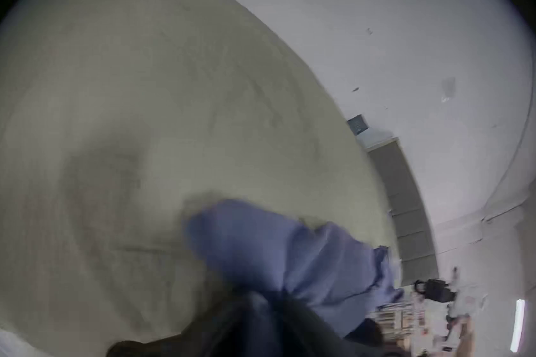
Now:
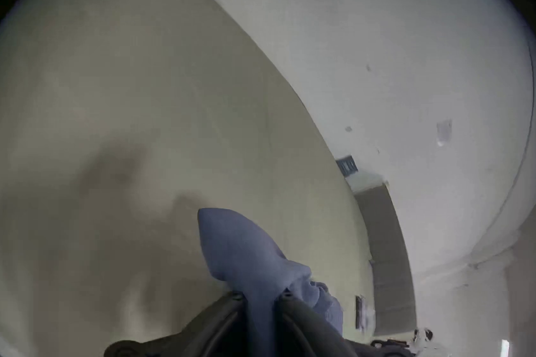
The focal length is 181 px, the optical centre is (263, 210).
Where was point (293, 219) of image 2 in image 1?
[335, 172]
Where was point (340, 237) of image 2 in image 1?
[366, 191]
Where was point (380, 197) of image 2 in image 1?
[393, 153]
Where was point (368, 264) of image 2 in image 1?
[389, 218]
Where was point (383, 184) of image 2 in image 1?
[395, 140]
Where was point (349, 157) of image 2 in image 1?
[360, 116]
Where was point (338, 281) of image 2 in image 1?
[371, 231]
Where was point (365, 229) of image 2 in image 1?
[382, 184]
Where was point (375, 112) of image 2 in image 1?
[380, 70]
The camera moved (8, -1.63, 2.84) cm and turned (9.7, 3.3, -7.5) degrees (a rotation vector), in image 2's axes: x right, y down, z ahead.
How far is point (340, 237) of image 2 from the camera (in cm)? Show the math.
In image 1: (366, 191)
Lens distortion: too large to triangulate
Depth by eye ≈ 63.2 cm
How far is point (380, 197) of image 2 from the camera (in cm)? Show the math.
In image 1: (393, 153)
Lens distortion: too large to triangulate
Depth by eye ≈ 127.0 cm
